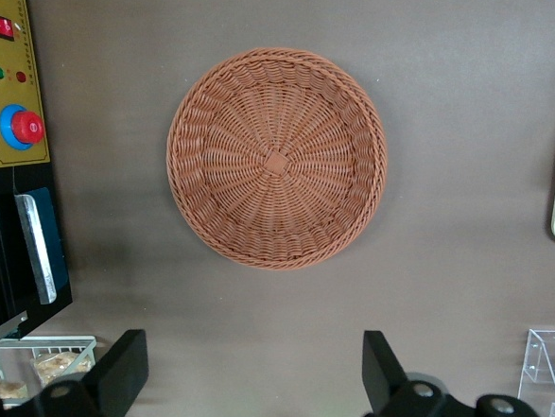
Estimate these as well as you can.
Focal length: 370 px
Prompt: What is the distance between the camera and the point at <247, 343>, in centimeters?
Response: Somewhere near 62.3cm.

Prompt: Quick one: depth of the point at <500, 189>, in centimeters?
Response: The camera is 51.9cm from the point at <500, 189>.

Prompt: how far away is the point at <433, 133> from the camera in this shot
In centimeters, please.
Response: 50.9cm, roughly.

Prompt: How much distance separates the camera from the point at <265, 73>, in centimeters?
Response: 48.2cm from the camera.

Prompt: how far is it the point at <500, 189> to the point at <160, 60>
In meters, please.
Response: ~0.518m

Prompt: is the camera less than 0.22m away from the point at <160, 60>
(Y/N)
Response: N.

